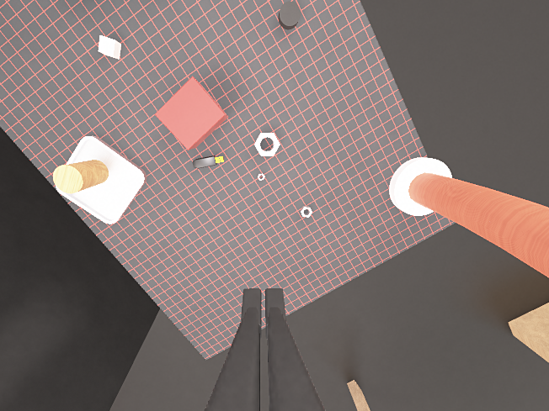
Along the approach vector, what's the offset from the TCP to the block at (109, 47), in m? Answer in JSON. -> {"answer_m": 0.308}
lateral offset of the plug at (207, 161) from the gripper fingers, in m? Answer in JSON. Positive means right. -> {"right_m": -0.080}
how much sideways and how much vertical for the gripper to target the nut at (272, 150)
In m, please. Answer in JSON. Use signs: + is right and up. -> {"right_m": 0.016, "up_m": 0.007}
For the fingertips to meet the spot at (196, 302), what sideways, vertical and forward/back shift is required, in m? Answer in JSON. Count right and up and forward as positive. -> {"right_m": -0.114, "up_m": -0.256, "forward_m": 0.269}
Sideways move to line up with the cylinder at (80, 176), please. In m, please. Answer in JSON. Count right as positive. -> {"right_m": -0.230}
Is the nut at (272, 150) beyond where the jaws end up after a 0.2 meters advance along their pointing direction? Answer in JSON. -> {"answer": true}
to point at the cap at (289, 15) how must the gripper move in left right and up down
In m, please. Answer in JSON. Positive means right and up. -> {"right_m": 0.035, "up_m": 0.174}
